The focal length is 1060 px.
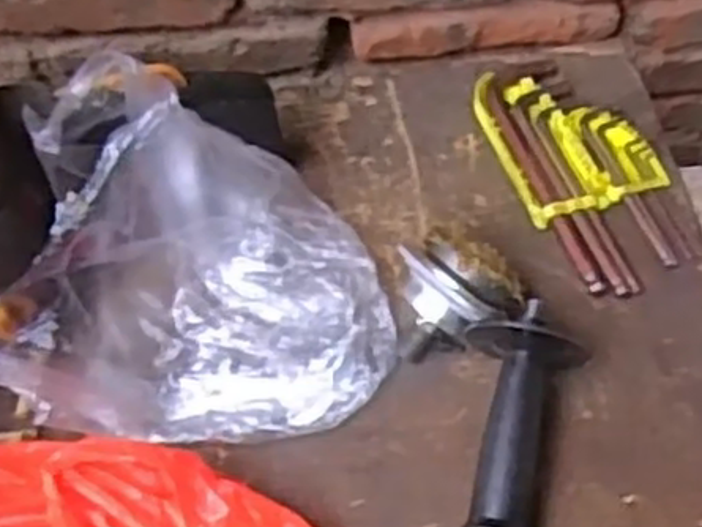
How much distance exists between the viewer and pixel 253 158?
0.593 metres

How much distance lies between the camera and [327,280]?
0.596 meters

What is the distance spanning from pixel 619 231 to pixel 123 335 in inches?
11.65

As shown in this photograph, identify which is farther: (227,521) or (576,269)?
(576,269)

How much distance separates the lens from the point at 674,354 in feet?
1.925

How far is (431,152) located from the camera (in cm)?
67.3

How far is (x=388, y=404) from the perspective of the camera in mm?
587

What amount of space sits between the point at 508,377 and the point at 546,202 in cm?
13.4

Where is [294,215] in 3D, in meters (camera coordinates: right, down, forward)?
(-0.034, -0.029, 0.636)

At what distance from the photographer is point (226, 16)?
83.2cm

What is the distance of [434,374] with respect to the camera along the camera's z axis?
0.590 m

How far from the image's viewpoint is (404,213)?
654mm

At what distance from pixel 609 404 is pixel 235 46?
1.497 feet

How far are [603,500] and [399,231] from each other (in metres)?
0.202

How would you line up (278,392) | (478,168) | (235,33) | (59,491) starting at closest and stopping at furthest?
(59,491) < (278,392) < (478,168) < (235,33)

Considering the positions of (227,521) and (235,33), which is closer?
(227,521)

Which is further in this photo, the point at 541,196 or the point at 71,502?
the point at 541,196

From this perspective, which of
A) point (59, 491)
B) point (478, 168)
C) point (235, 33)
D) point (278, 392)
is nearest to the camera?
point (59, 491)

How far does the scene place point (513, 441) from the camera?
0.532m

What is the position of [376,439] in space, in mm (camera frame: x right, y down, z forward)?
(14, 95, 576)

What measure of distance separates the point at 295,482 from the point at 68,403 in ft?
0.422

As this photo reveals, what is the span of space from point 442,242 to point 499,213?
9.2 cm

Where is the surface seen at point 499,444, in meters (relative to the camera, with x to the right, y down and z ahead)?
(0.075, 0.091, 0.535)
